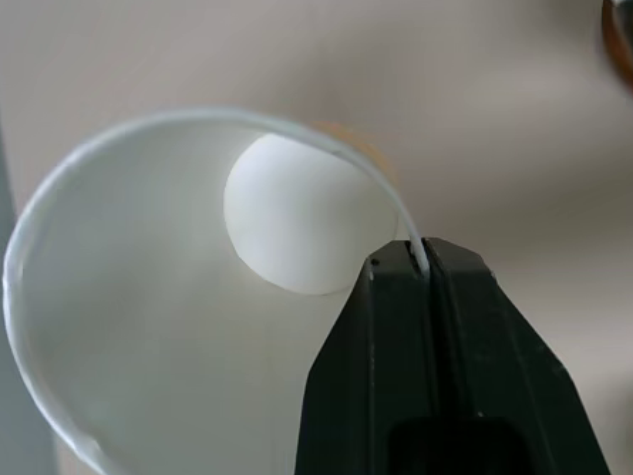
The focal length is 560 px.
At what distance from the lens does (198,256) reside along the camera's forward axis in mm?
144

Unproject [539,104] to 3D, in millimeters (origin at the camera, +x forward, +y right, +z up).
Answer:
(274, 113, 67)

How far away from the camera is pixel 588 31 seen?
0.845 ft

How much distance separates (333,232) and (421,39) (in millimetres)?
194

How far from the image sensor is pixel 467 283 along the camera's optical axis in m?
0.073

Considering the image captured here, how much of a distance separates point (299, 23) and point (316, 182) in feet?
0.768

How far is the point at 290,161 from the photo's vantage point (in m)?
0.149

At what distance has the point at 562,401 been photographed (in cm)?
6.1

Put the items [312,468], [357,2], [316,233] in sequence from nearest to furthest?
[312,468]
[316,233]
[357,2]

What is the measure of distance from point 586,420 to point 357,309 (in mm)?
30

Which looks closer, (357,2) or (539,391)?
(539,391)

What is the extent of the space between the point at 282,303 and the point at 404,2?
0.726 feet

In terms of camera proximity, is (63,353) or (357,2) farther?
(357,2)

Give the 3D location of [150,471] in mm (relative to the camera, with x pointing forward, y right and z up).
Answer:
(85, -24, -34)

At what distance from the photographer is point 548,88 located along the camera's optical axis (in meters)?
0.271

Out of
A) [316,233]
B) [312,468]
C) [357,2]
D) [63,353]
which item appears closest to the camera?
[312,468]

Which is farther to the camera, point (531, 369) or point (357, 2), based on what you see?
point (357, 2)

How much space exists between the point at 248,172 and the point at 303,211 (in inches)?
0.71

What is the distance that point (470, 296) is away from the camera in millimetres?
71

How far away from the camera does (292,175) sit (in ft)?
0.492

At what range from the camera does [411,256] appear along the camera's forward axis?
85mm

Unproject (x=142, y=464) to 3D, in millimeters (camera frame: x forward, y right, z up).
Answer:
(86, -25, -33)
